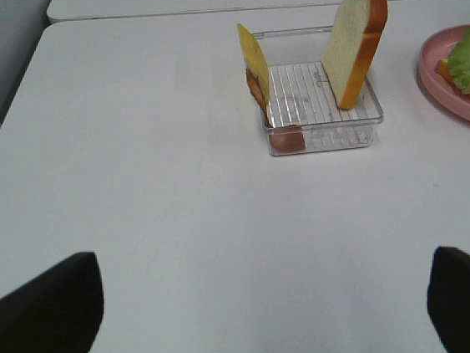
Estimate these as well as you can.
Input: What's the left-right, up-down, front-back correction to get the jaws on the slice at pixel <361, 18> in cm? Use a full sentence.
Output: The TCP reaches the slice at pixel <361, 18> after a tool-frame translation of 11.3 cm right, 6.6 cm up and 39.1 cm forward.
